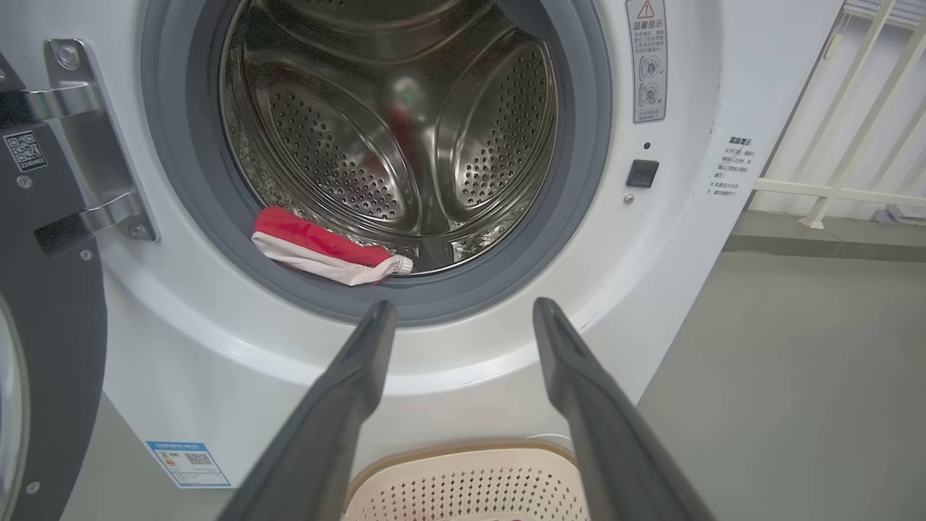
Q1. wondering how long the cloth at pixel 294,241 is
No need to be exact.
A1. 13 cm

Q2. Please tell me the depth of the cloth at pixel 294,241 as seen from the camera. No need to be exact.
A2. 33 cm

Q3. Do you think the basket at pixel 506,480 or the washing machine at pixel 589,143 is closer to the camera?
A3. the washing machine

